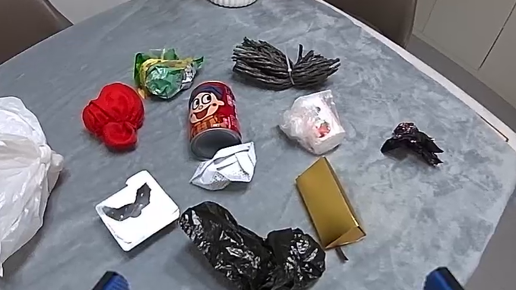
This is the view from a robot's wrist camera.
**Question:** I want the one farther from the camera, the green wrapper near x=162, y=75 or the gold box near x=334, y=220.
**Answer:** The green wrapper is the farther one.

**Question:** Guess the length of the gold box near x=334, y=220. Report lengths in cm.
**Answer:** That's around 10.1cm.

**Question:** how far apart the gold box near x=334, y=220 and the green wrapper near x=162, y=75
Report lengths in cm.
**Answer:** My estimate is 30.0cm.

